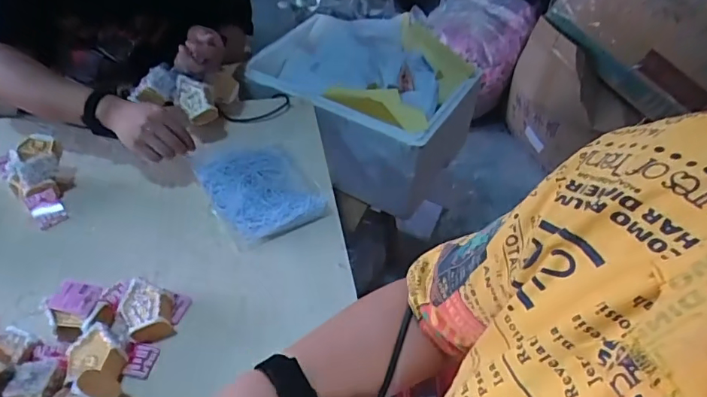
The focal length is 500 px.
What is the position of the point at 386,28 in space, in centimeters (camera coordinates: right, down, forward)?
(8.4, -43.7, 128.1)

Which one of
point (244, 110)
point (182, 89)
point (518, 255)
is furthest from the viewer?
point (244, 110)

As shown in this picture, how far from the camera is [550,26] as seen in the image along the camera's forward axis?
158.5 centimetres

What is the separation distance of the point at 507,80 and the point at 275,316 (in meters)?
1.569

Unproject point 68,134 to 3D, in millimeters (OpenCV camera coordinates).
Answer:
(-553, -123, 969)

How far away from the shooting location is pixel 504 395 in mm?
250

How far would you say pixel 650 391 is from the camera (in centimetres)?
17.5

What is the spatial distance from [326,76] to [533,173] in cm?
108.3

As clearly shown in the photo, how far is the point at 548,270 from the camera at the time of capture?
25.9cm

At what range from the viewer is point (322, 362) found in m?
0.391

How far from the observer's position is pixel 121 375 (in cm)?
65.7

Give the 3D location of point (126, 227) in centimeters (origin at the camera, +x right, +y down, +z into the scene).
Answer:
(-37.6, 4.8, 82.9)

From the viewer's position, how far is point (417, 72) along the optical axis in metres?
1.189

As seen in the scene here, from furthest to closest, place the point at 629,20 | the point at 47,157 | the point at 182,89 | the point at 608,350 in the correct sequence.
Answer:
the point at 629,20
the point at 182,89
the point at 47,157
the point at 608,350

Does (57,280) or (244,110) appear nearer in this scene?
(57,280)

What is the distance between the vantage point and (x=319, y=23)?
4.316 feet

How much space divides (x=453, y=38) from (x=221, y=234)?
150.5 centimetres

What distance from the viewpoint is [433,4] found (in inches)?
96.55

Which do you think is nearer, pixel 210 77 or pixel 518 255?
pixel 518 255

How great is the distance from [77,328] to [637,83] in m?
1.550

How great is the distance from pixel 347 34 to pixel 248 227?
66.4 cm

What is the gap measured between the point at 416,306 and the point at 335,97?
2.553 feet

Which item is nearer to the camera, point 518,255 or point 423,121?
point 518,255
